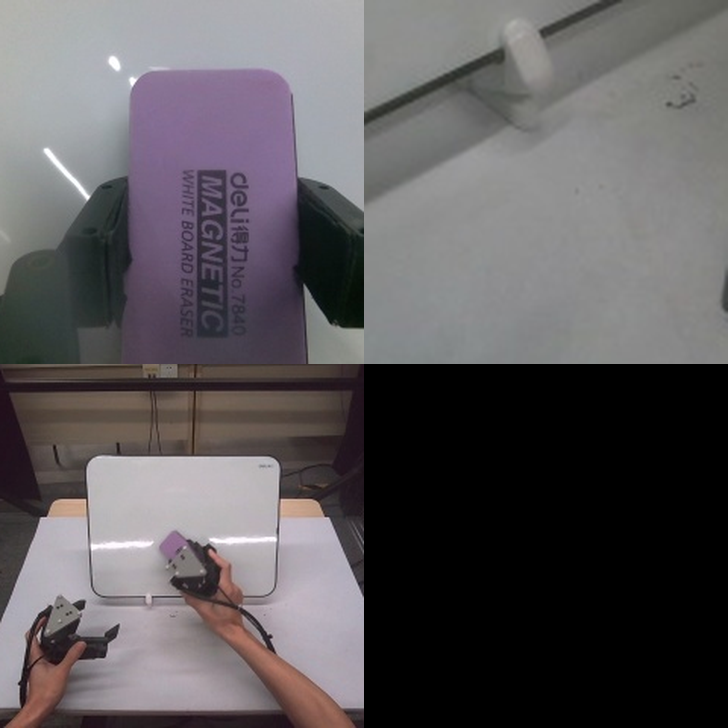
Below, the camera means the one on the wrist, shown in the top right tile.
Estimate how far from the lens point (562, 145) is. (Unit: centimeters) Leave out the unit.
20.8
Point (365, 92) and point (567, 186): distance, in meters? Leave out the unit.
0.067
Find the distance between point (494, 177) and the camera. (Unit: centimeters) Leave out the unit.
19.3
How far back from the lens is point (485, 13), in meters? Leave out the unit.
0.187
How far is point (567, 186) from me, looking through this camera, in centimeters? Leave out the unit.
19.6
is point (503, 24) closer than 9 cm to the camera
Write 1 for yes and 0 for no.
0
